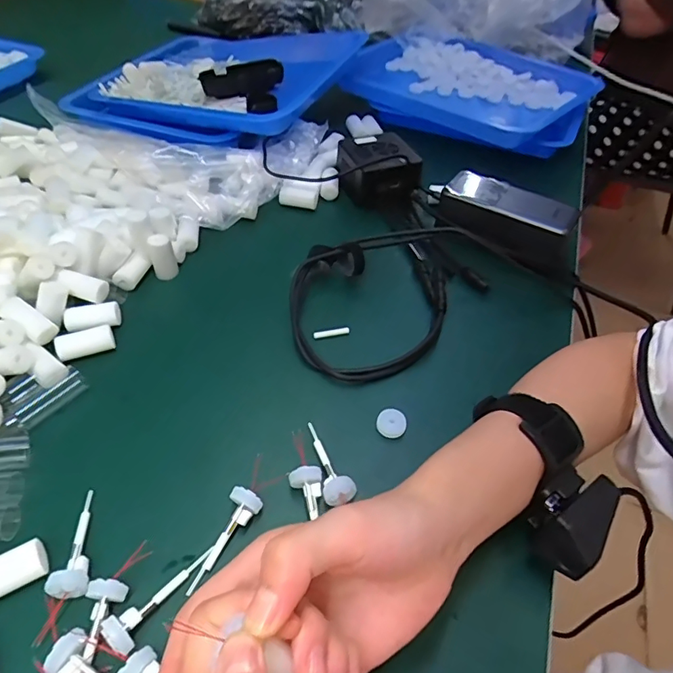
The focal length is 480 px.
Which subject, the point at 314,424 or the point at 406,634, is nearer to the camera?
the point at 406,634

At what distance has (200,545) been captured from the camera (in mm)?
293

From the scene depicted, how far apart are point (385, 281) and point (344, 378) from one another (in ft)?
0.389

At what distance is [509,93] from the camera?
0.696m

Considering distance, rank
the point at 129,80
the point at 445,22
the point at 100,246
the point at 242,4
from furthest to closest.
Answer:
the point at 242,4 > the point at 445,22 > the point at 129,80 > the point at 100,246

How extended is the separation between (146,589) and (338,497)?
0.397ft

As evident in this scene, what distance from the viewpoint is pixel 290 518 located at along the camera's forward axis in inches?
12.19

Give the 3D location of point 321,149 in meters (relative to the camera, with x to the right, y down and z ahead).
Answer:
(-0.018, -0.237, 0.614)

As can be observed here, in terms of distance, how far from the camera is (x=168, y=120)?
0.610m

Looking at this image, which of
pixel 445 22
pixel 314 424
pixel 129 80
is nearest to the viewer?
pixel 314 424

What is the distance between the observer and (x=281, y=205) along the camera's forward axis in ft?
1.776

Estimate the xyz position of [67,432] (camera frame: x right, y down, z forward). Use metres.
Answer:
(-0.189, 0.067, 0.340)

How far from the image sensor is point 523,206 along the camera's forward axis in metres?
0.469

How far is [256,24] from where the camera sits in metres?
0.848

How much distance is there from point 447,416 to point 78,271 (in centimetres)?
32.9

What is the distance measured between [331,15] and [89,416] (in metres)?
0.880

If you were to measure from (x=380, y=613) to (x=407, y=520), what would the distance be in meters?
0.044

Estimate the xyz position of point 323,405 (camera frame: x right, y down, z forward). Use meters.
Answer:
(-0.009, 0.052, 0.365)

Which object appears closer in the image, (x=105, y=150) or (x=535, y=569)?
(x=535, y=569)

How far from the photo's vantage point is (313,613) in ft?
0.592

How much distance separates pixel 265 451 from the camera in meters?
0.330

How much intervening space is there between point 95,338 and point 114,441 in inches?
3.67

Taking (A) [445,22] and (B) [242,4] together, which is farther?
(B) [242,4]
